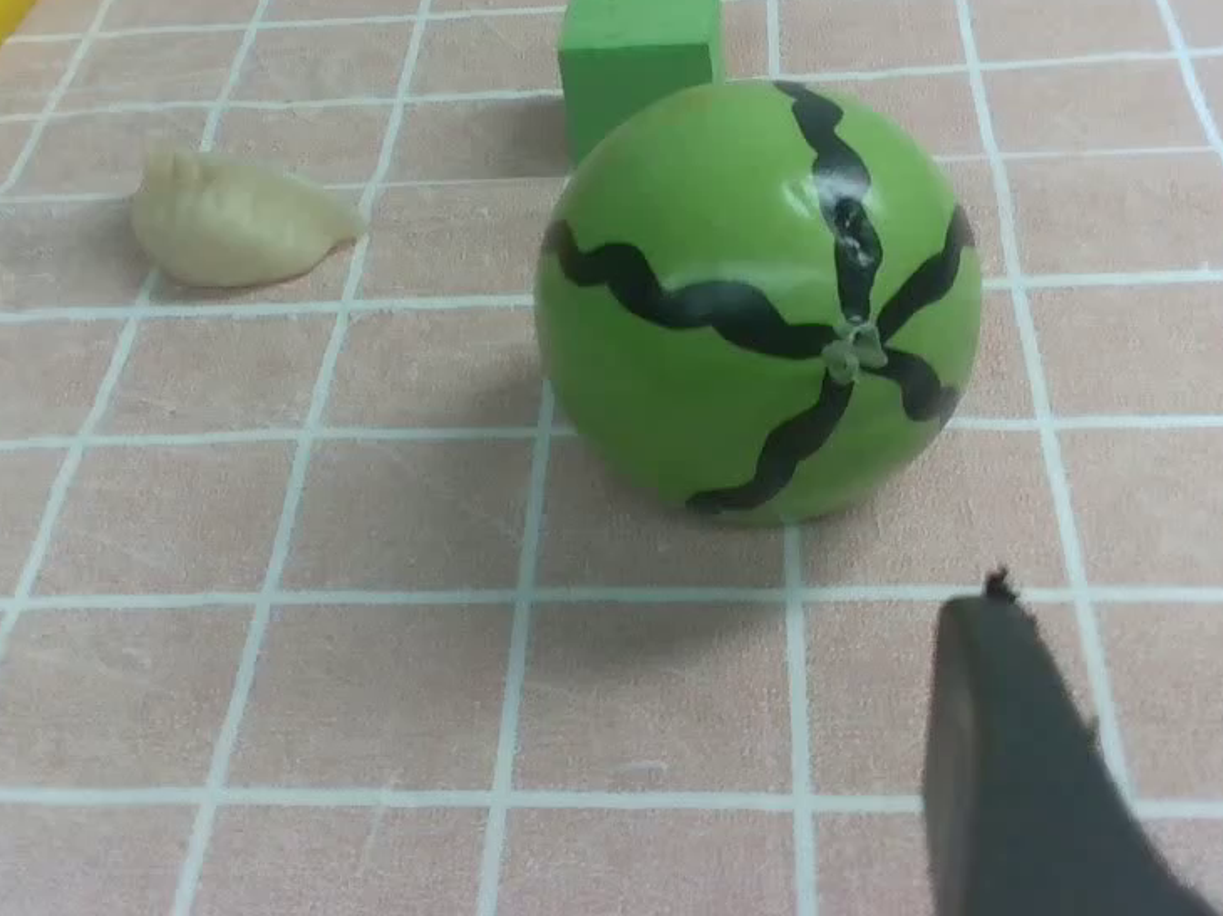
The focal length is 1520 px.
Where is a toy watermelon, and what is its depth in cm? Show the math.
Pixel: (761, 297)
Opposite edges: (535, 301), (980, 301)
Apparent span = 980 − 535 = 445 px
Actual span ≈ 7.3 cm
Depth = focal length × actual span ÷ apparent span = 1520 × 7.3 ÷ 445 = 24.9 cm
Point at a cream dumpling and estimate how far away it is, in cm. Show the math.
Pixel: (242, 223)
Opposite edges: (128, 207), (340, 245)
Apparent span = √((340 − 128)² + (245 − 207)²) = 215 px
Actual span ≈ 4.9 cm
Depth = focal length × actual span ÷ apparent span = 1520 × 4.9 ÷ 215 = 34.6 cm
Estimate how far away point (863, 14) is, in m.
0.404
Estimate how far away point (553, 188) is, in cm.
36.4
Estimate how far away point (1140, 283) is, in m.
0.317
